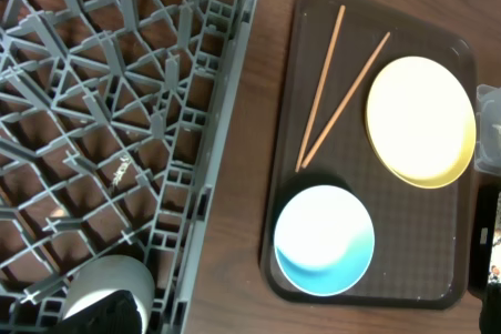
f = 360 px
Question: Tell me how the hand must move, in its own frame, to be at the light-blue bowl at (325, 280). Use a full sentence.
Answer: The gripper should go 2.5 cm right, 21.9 cm down and 25.5 cm forward.

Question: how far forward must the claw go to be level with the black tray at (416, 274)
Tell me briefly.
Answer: About 31.5 cm, forward only.

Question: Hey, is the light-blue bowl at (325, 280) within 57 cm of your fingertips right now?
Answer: Yes.

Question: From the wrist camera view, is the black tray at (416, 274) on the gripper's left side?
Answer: No.

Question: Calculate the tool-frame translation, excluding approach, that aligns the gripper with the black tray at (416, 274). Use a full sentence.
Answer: It's 15.3 cm right and 26.3 cm down in the gripper's frame.

